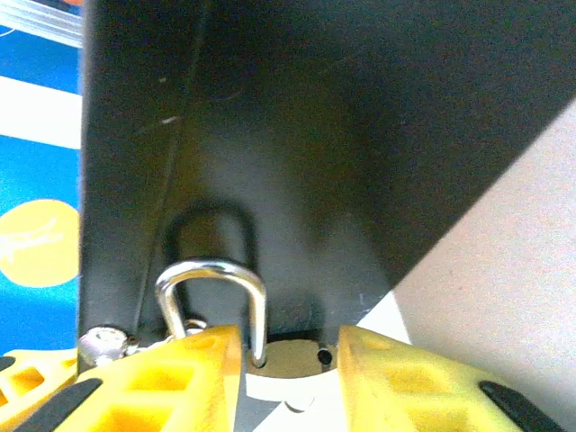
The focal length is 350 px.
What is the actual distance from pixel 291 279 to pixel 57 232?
712 millimetres

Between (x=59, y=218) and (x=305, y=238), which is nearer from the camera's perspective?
(x=305, y=238)

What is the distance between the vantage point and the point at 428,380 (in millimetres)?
71

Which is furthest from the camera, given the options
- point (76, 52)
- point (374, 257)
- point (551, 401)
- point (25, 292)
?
point (76, 52)

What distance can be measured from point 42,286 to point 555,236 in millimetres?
766

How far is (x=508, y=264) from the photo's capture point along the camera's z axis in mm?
75

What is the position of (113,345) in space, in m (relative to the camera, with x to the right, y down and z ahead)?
(-0.048, 0.036, 0.098)

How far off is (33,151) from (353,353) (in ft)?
2.540

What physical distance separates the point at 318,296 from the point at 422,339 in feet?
0.098

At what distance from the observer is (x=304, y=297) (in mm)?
97

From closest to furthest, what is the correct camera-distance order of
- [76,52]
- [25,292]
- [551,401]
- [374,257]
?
[551,401]
[374,257]
[25,292]
[76,52]

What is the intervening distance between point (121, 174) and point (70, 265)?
0.714 metres

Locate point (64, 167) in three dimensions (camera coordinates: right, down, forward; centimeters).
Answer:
(-42.6, -9.0, 67.5)

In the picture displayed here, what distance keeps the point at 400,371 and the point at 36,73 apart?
0.843 meters

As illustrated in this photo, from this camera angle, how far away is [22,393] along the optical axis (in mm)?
148

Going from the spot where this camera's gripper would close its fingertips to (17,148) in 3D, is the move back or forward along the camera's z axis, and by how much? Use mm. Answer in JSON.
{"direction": "forward", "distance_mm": 555}

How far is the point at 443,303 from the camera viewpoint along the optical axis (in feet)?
0.294

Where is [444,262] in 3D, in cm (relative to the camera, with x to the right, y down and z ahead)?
(4.1, 1.2, 9.1)

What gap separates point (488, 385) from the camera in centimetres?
6.2

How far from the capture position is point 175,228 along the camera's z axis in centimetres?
7.1

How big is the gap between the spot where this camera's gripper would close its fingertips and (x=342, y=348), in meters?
0.014

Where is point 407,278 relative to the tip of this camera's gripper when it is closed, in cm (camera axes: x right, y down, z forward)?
(3.4, -1.6, 0.8)

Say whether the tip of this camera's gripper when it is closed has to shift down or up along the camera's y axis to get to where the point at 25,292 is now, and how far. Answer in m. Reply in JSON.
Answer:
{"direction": "down", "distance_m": 0.107}

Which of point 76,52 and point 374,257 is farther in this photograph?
point 76,52

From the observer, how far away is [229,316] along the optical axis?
0.314 ft

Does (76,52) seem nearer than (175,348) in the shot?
No

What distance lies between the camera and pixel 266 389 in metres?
0.100
